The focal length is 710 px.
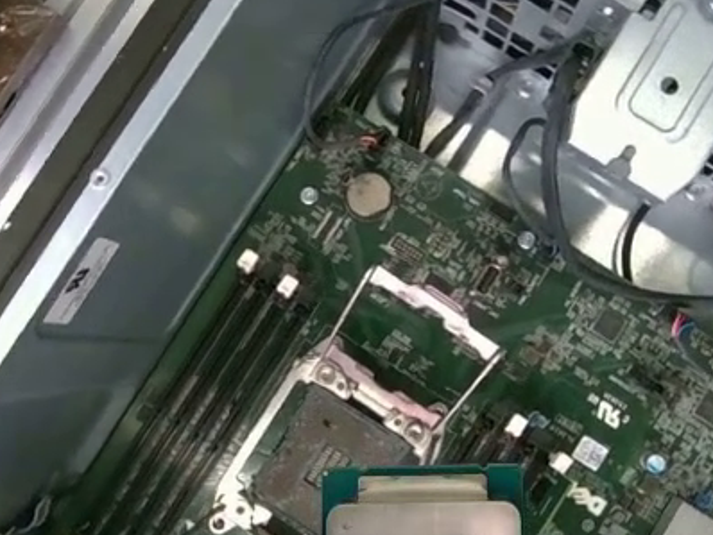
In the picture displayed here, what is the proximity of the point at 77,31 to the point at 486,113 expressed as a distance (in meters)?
0.209

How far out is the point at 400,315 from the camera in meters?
0.319

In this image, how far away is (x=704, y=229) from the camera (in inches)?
12.98

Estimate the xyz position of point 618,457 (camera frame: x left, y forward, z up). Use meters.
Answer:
(-0.116, 0.307, -0.084)

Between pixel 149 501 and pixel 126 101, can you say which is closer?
pixel 126 101

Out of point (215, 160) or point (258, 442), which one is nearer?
point (215, 160)

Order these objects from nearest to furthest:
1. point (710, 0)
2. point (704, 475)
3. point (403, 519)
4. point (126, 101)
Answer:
point (403, 519)
point (126, 101)
point (710, 0)
point (704, 475)

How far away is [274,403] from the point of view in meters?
0.317

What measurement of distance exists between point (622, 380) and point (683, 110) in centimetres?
12.6

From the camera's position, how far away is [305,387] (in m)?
0.316

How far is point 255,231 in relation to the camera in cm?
32.8

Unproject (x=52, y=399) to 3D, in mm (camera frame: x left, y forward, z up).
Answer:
(106, 249, -46)

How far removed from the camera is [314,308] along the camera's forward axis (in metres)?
0.321

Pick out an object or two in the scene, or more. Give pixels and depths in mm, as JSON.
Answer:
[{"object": "cpu cover", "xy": [375, 394], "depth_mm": 308}, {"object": "motherboard", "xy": [658, 399], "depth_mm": 309}]

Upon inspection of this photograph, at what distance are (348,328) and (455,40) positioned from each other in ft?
0.491

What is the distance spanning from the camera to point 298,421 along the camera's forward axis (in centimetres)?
31.4

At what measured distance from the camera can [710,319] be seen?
0.320 m

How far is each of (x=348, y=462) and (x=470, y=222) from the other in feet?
0.395
